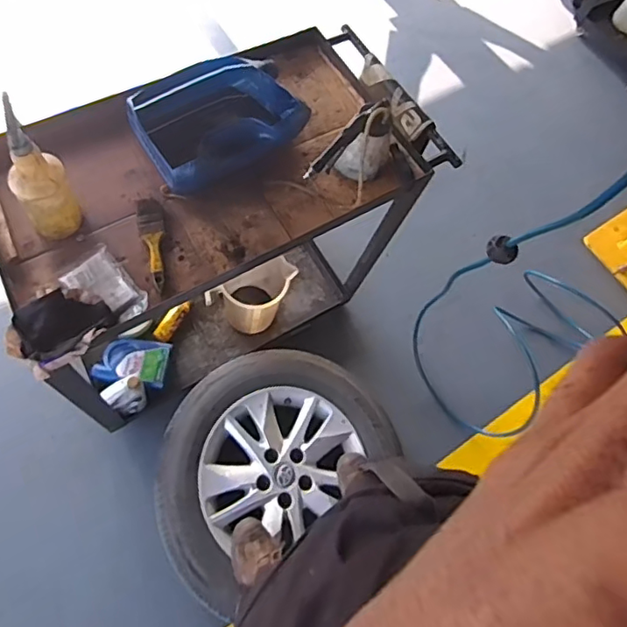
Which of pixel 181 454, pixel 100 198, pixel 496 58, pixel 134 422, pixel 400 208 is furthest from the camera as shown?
pixel 496 58

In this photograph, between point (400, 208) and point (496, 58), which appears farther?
point (496, 58)

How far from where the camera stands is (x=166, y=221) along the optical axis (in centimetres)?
100.1

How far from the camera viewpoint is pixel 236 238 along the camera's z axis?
1019mm

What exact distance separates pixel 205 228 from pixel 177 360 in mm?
735

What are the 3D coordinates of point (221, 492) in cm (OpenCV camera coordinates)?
(-23.3, 42.2, 145.9)

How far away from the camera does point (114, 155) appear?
1016 mm

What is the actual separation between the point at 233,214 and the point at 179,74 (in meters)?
0.31

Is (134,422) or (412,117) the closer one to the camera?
(412,117)

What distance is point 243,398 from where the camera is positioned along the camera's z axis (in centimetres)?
153.9

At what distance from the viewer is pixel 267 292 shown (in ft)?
5.67

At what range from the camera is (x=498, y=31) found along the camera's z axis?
235.9 centimetres

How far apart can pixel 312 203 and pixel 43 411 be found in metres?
1.04

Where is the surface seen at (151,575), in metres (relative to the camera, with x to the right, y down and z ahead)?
(-0.427, 0.655, 1.565)

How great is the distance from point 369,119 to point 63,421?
121.3 cm

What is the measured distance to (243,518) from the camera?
1.44 m

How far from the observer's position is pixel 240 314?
1630 millimetres

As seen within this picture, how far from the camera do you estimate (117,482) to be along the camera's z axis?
1.59m

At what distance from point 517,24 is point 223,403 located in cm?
219.3

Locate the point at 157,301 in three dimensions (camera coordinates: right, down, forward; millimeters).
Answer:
(-271, -25, 943)

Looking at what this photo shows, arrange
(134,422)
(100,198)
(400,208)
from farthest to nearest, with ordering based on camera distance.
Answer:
(134,422)
(400,208)
(100,198)

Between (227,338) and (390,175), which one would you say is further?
(227,338)

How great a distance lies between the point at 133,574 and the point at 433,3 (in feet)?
8.10
